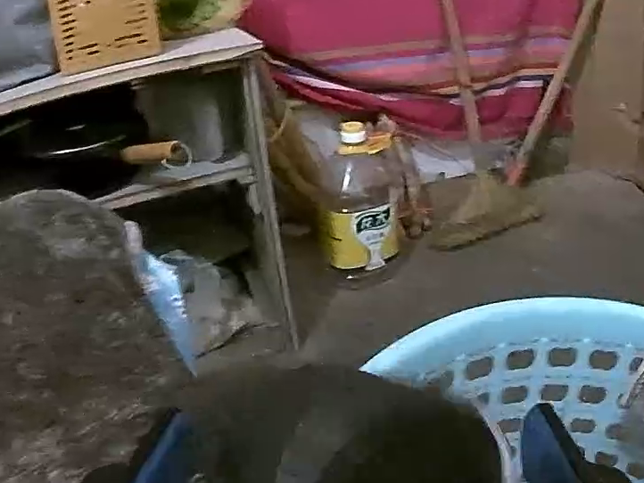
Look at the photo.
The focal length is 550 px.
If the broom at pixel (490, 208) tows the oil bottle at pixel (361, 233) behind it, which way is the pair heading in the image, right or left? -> right
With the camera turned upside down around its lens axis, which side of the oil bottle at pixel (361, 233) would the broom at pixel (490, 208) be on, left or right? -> left
